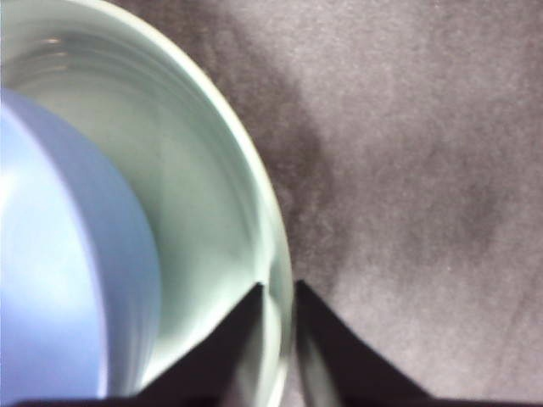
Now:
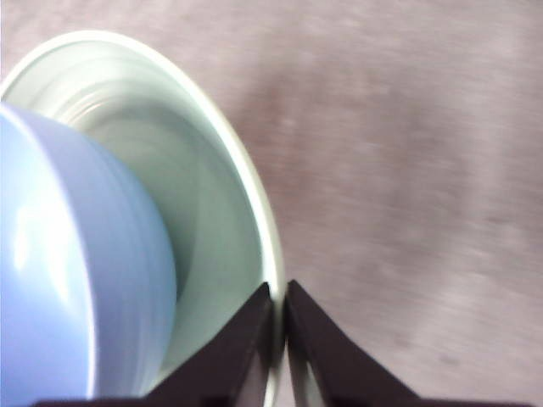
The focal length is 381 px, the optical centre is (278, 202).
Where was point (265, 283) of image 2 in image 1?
on the gripper
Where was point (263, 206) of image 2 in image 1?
moved
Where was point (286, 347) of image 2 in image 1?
on the gripper
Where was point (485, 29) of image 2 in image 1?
out of view
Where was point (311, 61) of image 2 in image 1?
out of view
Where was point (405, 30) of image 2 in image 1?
out of view
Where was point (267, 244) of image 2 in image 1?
moved
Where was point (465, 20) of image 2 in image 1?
out of view
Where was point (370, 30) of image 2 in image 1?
out of view
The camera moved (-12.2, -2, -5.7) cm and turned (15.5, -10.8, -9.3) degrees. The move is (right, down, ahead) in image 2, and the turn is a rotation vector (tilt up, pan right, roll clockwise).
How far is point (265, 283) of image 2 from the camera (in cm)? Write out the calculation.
Match in image 1: it moves with the camera, so can't triangulate
Depth by eye ~ 11.7 cm
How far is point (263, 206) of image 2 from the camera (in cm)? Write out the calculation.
Match in image 1: it moved, so can't triangulate
Depth by eye ~ 11.6 cm
